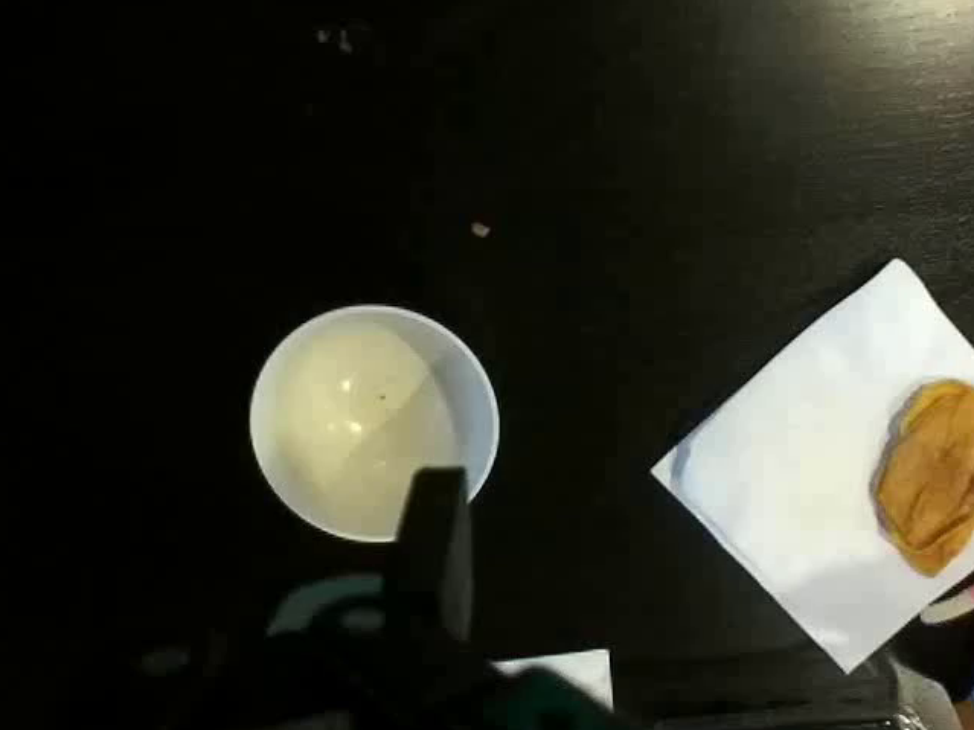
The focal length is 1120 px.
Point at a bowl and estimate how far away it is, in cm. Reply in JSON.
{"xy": [377, 412], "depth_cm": 58.2}
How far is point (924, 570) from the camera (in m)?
0.609
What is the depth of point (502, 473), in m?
0.593
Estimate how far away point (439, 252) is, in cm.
56.6
